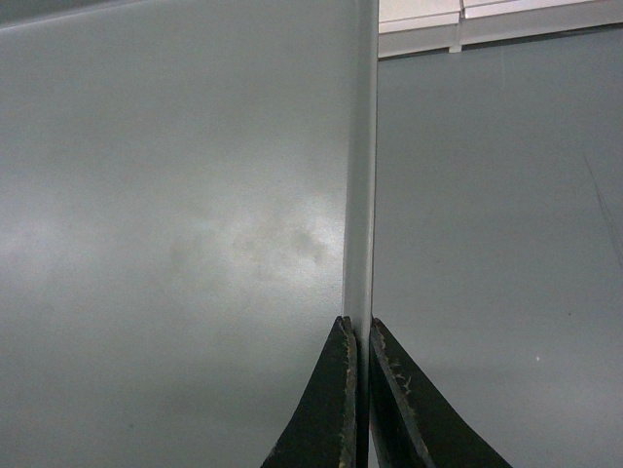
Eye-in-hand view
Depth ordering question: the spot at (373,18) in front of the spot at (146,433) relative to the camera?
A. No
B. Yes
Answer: A
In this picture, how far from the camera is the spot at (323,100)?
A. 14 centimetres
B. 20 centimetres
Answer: A
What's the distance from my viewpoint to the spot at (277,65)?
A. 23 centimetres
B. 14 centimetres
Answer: B
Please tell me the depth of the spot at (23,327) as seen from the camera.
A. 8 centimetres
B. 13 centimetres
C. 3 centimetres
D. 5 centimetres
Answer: B
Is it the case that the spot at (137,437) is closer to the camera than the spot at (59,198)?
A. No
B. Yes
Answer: B
